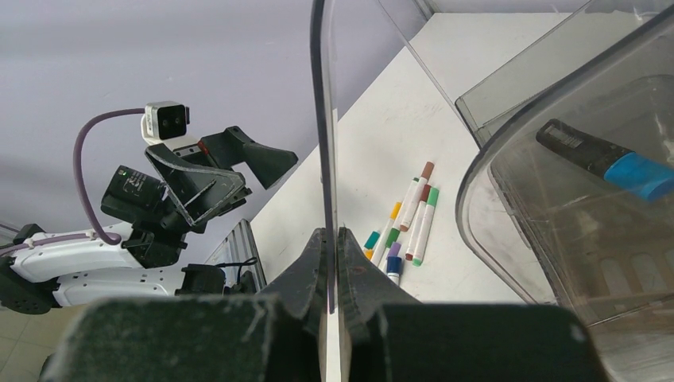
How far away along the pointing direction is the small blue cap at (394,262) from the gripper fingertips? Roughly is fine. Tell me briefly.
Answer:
Approximately 0.15 metres.
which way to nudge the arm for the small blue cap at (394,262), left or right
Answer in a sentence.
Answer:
That's right.
